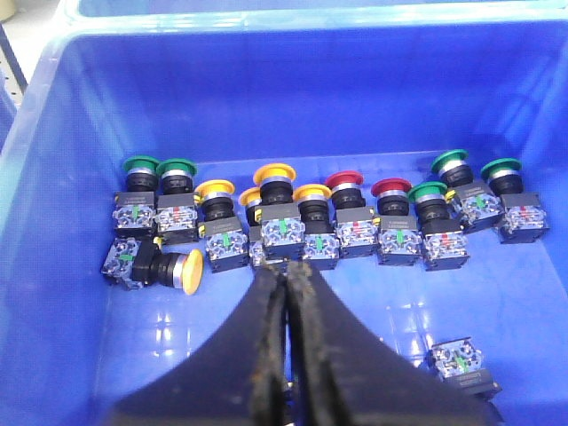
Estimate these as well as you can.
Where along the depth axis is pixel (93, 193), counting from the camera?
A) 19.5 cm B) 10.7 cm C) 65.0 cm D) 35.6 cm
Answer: D) 35.6 cm
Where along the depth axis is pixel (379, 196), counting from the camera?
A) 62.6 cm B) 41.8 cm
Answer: B) 41.8 cm
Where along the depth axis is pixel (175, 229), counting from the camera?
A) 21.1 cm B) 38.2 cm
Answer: B) 38.2 cm
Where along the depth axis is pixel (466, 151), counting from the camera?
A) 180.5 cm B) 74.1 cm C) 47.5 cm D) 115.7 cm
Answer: C) 47.5 cm
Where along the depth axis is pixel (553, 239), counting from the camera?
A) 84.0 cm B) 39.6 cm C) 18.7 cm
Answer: B) 39.6 cm
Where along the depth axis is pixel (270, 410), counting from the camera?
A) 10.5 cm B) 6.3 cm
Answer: B) 6.3 cm
